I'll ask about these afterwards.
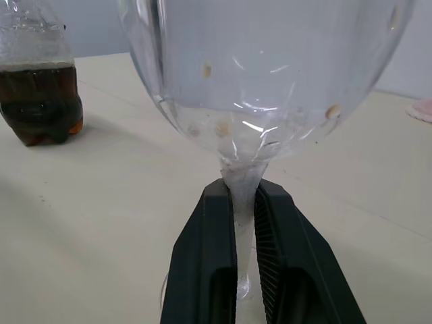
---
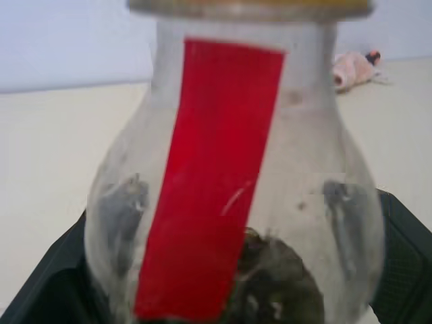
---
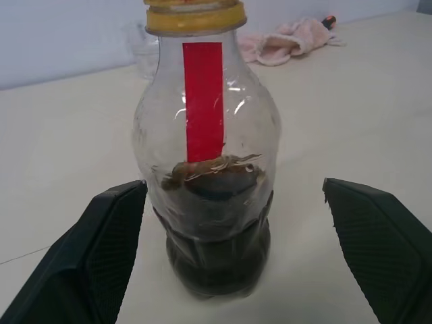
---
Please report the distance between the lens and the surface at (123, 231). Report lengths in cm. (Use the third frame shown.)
7.8 cm
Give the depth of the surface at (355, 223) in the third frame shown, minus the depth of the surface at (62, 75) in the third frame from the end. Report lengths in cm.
-16.6 cm
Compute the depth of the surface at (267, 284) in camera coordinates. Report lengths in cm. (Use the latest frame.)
15.3 cm
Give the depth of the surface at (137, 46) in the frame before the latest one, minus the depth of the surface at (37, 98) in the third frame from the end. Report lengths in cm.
18.9 cm
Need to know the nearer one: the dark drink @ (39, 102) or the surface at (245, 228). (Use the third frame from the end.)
the surface at (245, 228)
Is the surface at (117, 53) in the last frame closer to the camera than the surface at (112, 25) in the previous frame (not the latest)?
no
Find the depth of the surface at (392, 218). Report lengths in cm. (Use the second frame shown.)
6.7 cm
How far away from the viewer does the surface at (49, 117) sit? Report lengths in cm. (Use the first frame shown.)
24.9 cm
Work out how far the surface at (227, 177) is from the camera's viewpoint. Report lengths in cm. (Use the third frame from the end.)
8.4 cm
